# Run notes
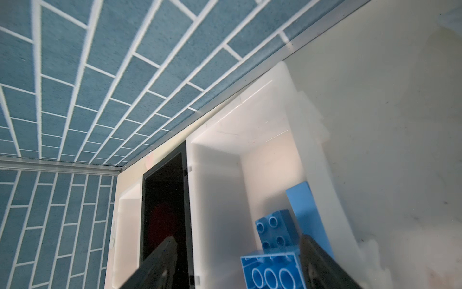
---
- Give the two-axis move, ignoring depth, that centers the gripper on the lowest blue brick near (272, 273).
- Right: 1.2 inches, down: 2.0 inches
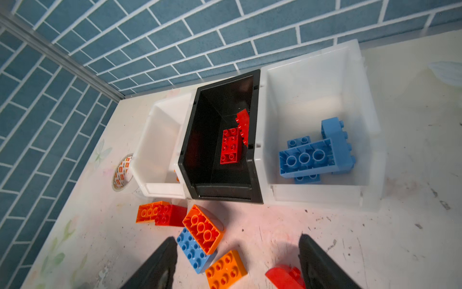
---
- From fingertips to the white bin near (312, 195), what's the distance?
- 5.2 inches
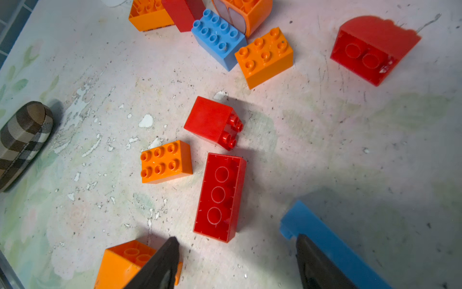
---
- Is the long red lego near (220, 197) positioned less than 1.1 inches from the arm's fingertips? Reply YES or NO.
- NO
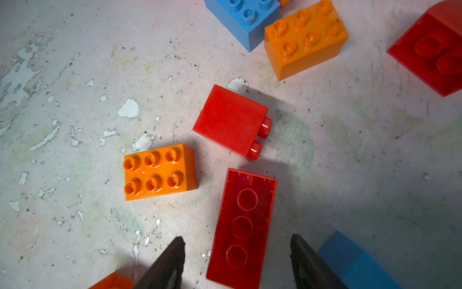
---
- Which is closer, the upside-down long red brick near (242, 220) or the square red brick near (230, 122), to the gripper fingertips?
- The upside-down long red brick
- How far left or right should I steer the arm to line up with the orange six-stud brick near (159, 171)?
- Left: 2.1 inches
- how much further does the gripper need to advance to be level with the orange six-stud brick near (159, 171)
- 1.4 inches
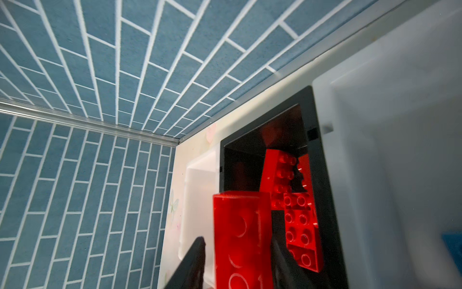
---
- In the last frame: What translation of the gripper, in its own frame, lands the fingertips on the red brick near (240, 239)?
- Right: 0.1 inches, up: 0.5 inches, back: 0.3 inches
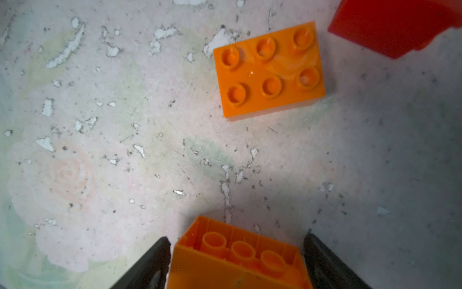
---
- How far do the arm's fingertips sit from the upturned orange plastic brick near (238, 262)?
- 0.7 inches
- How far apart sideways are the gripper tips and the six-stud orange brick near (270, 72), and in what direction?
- Right: 0.7 inches
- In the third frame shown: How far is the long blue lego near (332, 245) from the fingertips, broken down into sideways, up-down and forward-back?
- Right: 2.4 inches, down: 0.2 inches, forward: 0.1 inches
